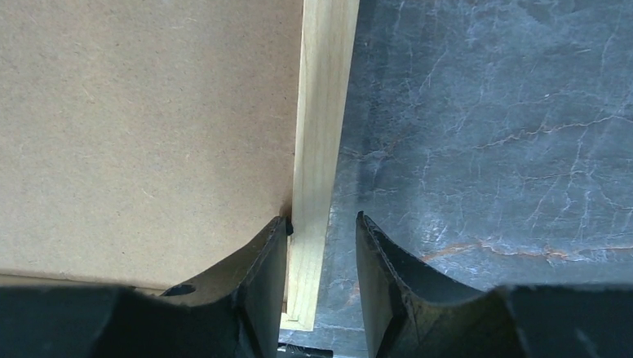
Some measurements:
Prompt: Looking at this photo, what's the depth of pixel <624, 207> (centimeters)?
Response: 14.9

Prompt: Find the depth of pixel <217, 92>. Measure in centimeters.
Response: 12.3

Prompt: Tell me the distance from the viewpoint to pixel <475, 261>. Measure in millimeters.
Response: 174

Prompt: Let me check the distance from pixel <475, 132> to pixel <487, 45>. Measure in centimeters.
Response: 3.2

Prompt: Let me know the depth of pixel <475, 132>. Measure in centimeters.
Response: 13.2

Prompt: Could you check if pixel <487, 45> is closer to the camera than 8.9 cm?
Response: No

